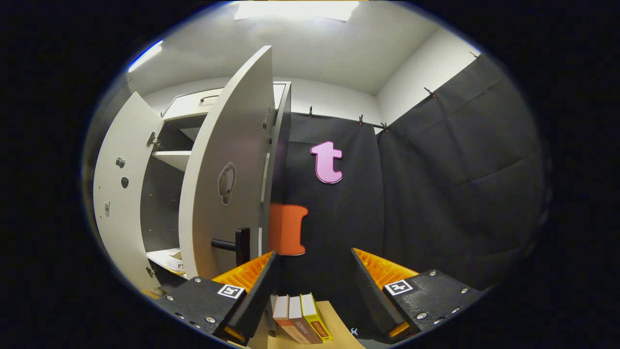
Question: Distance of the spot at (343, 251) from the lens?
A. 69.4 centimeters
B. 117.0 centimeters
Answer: A.

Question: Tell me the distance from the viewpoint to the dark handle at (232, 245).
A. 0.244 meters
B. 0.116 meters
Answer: B.

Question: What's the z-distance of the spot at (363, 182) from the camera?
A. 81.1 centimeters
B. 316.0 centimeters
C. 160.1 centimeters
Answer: A.

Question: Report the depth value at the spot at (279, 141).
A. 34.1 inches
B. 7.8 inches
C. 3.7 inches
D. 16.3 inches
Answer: D.

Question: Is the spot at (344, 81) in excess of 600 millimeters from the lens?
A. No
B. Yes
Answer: B.

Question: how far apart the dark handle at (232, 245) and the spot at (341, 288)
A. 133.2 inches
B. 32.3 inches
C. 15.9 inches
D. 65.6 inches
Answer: B.

